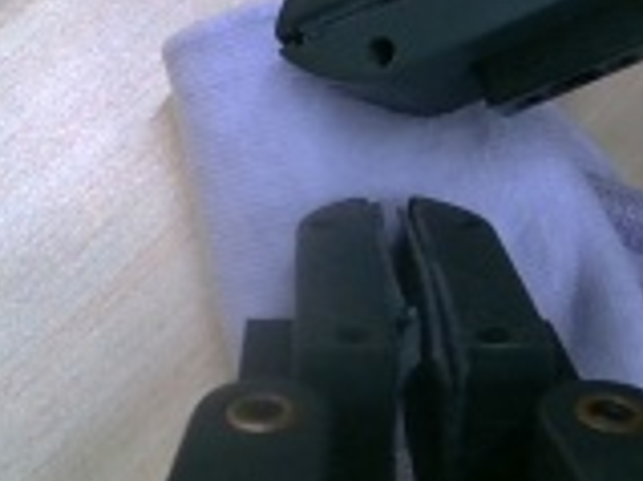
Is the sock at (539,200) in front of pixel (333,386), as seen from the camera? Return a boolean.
false
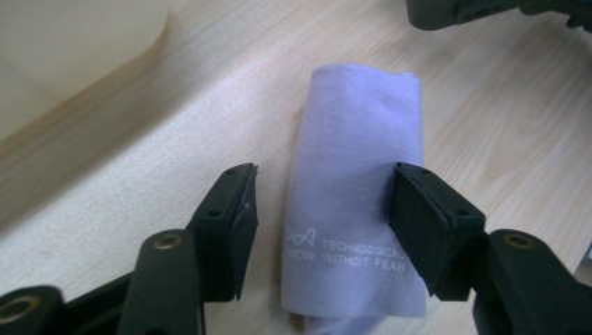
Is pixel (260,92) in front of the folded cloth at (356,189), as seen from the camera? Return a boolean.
false
